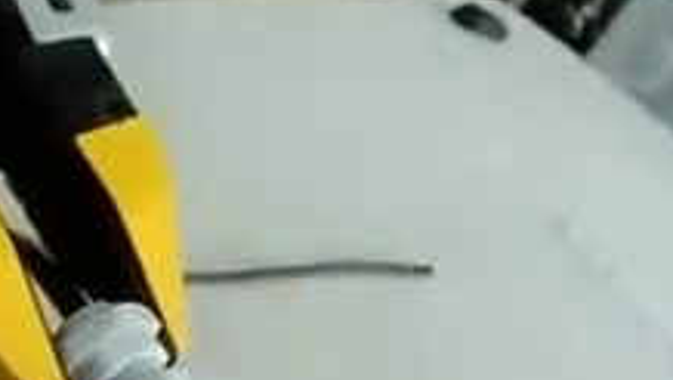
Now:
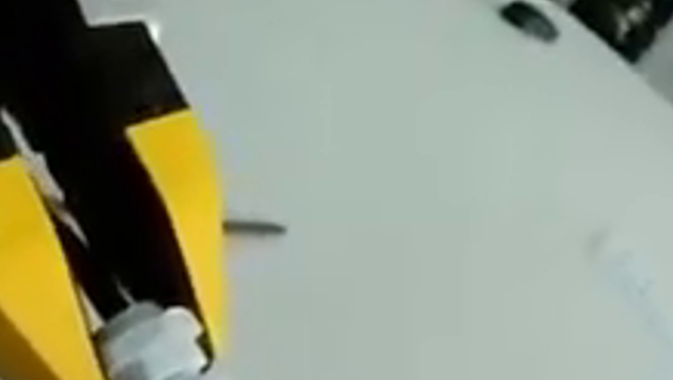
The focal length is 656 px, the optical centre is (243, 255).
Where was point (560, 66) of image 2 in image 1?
[511, 63]
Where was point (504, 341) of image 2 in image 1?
[470, 328]
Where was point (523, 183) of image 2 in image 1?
[479, 178]
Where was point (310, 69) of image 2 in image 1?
[264, 82]
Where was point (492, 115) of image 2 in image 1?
[445, 115]
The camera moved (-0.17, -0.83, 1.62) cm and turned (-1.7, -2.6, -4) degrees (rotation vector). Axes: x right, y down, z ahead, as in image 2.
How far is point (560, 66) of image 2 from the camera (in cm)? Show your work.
Same point in image 1: (511, 63)
Lens distortion: too large to triangulate
Estimated depth ≈ 82.3 cm
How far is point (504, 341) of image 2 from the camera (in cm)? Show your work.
Same point in image 1: (470, 328)
Lens distortion: too large to triangulate
Estimated depth ≈ 41.1 cm
